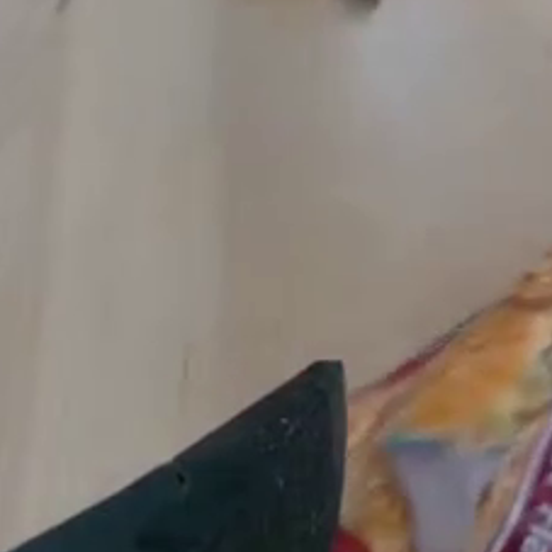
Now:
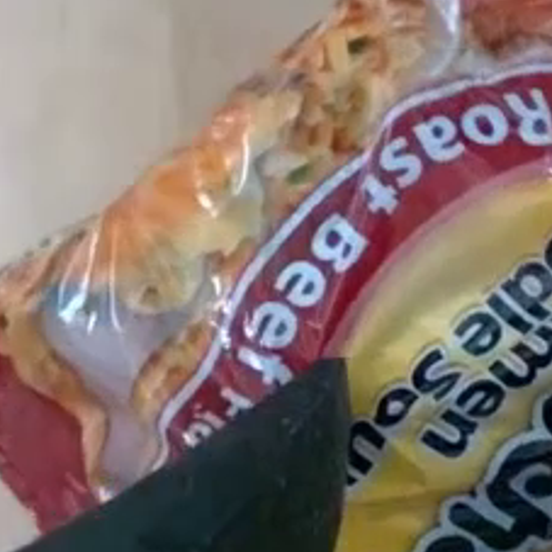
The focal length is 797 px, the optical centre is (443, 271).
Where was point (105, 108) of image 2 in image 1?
[155, 227]
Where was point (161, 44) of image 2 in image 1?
[205, 184]
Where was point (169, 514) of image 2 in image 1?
on the gripper
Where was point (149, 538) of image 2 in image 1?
on the gripper
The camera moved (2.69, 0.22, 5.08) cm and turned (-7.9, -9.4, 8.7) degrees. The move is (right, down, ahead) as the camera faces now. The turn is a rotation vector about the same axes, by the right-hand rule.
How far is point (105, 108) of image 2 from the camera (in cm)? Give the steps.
In image 1: (155, 227)
Lens distortion: small
With the camera's turn undone = (155, 227) rotated by (7.9, 9.4, -8.7) degrees = (281, 153)
Parallax in x = 281 - 105 = 176 px
Pixels from centre = 281 - 443 = -162 px
Depth = (focal length · move right - pixels from centre · move ahead) / parallax = (797 · 2.69 - (-162) · 5.08) / 176 = (2143.93 - (-822.96)) / 176 = 2966.89 / 176 = 16.9 cm
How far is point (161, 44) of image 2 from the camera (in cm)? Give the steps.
In image 1: (205, 184)
Lens distortion: small
With the camera's turn undone = (205, 184) rotated by (7.9, 9.4, -8.7) degrees = (320, 103)
Parallax in x = 320 - 161 = 159 px
Pixels from centre = 320 - 443 = -123 px
Depth = (focal length · move right - pixels from centre · move ahead) / parallax = (797 · 2.69 - (-123) · 5.08) / 159 = (2143.93 - (-624.84)) / 159 = 2768.77 / 159 = 17.4 cm
